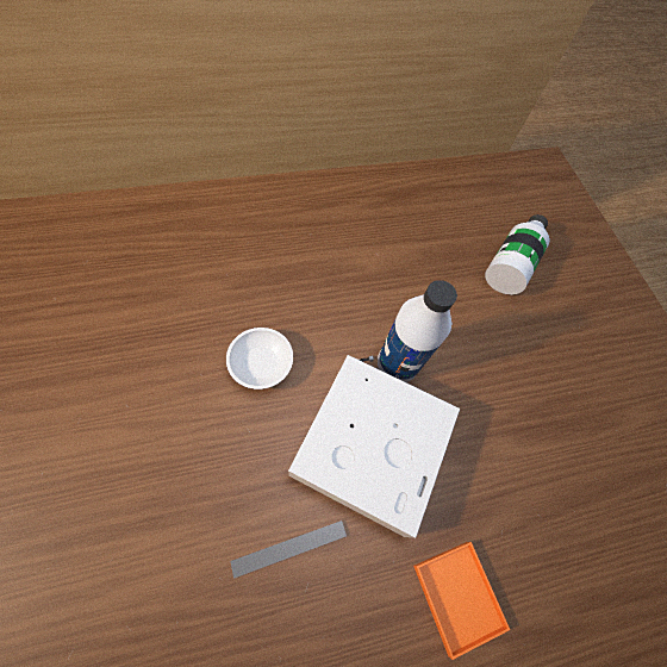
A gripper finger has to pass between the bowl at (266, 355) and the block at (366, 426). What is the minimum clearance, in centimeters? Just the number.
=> 5.9
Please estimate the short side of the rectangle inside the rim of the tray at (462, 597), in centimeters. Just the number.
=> 6.6
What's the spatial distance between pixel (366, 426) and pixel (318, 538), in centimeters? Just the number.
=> 13.6
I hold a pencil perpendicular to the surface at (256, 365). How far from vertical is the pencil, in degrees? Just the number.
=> 0
